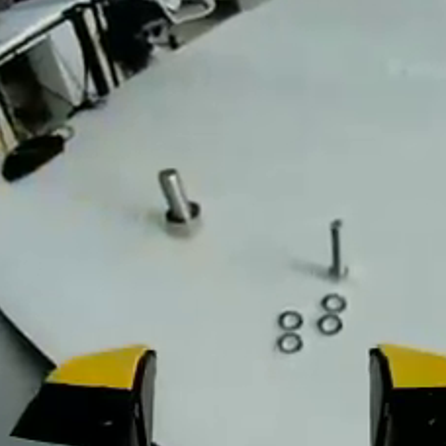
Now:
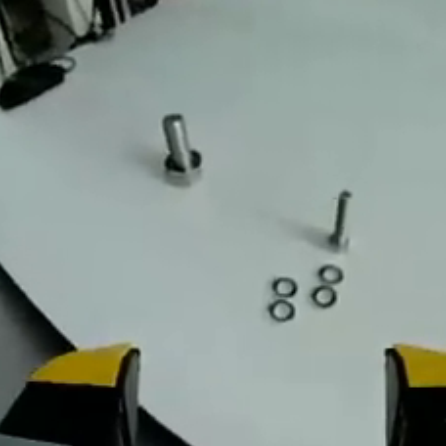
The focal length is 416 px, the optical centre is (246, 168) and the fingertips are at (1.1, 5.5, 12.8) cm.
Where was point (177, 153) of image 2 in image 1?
[175, 206]
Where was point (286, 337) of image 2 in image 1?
[295, 369]
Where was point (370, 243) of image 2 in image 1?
[370, 269]
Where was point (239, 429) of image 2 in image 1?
out of view
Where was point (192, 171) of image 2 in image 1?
[192, 221]
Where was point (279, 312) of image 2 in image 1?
[287, 345]
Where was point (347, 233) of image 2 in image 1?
[345, 262]
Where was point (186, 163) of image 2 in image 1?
[186, 214]
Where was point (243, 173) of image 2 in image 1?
[241, 216]
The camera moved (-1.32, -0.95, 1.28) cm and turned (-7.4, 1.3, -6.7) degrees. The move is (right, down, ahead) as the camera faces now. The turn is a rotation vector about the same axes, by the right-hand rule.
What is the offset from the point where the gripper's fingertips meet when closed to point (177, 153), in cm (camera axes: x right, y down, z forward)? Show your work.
Same point in image 1: (175, 206)
Lens distortion: small
Without the rotation = (175, 206) rotated by (7.4, -1.3, 6.7) degrees = (165, 143)
Parallax in x = 165 − 177 = -12 px
Pixels from centre = 165 − 246 = -81 px
Depth = (focal length × move right − pixels from centre × move ahead) / parallax = (416 × (-1.32) − (-81) × 1.28) / (-12) = (-549.12 − (-103.68)) / (-12) = -445.44 / (-12) = 37.1 cm
Right of the camera = (x − centre x) × depth / focal length = (177 − 246) × 37.1 / 416 = -6.2 cm
Down from the camera = (y − centre y) × depth / focal length = (153 − 168) × 37.1 / 416 = -1.3 cm
From the fingertips = (right, down, depth) − fingertips = (-6.2, -1.3, 37.1) − (1.1, 5.5, 12.8) = (-7.3, -6.8, 24.3) cm
Between the fingers? no
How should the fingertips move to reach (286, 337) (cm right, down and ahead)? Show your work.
Same point in image 1: (295, 369)
Lens distortion: too large to triangulate
Depth by eye ≈ 26.4 cm
Right of the camera ≈ 2.7 cm
Down from the camera ≈ 11.5 cm
From the fingertips = (right, down, depth) − fingertips = (2.7, 11.5, 26.4) − (1.1, 5.5, 12.8) = (1.6, 6.0, 13.6) cm
Between the fingers? no
